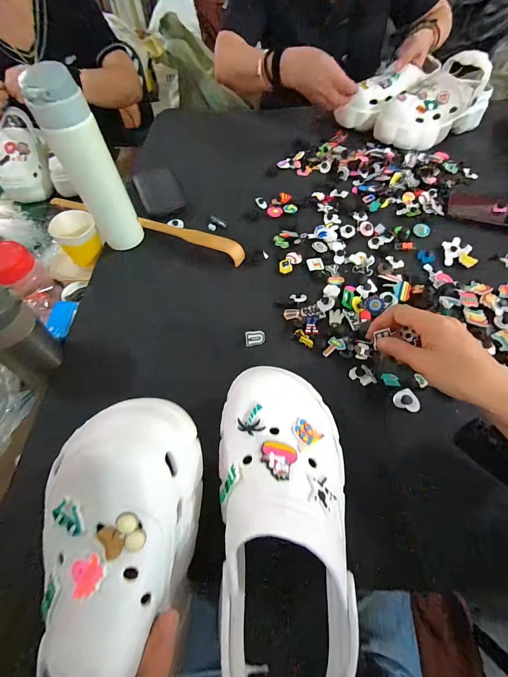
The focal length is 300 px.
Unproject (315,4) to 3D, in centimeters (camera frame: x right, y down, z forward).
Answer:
(14.4, -78.0, 69.1)

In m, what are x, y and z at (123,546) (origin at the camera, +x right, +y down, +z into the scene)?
(-0.083, 0.132, 0.188)

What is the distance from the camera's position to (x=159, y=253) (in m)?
0.48

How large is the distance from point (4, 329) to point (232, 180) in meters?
0.48

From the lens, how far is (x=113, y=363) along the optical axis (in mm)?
423

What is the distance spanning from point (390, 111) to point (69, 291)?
708 millimetres

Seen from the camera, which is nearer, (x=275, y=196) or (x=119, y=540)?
(x=119, y=540)

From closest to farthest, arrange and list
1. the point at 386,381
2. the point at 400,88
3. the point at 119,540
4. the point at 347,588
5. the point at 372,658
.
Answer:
the point at 119,540 < the point at 347,588 < the point at 386,381 < the point at 372,658 < the point at 400,88

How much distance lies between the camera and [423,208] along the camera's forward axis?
533 millimetres

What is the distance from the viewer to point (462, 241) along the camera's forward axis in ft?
1.60

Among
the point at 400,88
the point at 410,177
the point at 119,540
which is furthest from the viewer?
the point at 400,88

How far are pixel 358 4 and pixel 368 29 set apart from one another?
0.06m

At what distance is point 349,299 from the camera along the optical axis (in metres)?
0.42

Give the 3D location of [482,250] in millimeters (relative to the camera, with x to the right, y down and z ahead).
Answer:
(374, -145, 485)

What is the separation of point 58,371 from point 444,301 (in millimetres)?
535

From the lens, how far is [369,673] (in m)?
0.40

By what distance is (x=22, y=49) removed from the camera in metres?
0.78

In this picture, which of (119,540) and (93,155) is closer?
(119,540)

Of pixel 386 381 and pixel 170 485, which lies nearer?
pixel 170 485

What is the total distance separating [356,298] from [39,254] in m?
0.64

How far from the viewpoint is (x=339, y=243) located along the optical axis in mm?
488

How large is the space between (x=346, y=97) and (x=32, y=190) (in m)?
0.73

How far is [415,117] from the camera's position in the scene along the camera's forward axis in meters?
0.60
